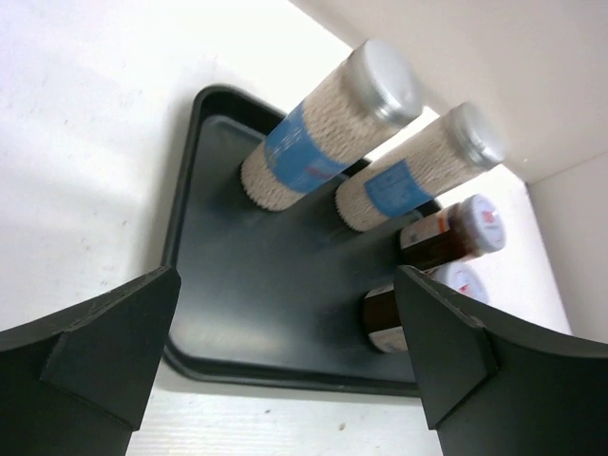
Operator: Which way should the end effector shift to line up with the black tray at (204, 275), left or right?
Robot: Left.
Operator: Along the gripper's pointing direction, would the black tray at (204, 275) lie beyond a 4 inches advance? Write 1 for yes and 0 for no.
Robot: 0
